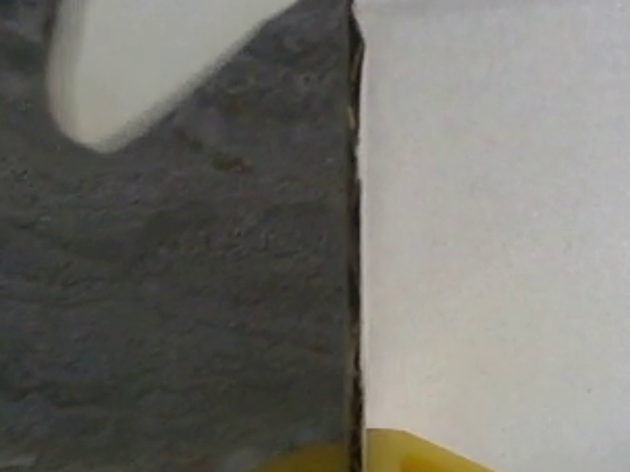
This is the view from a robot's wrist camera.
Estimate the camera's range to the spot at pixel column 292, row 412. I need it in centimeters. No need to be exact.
About 21 centimeters.
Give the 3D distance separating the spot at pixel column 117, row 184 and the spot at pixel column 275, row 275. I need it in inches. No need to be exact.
About 2 inches.
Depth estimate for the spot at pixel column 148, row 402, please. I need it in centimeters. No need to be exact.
About 21 centimeters.
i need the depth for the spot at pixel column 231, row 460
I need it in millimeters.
About 203 millimeters.
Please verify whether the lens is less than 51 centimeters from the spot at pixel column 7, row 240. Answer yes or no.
Yes.
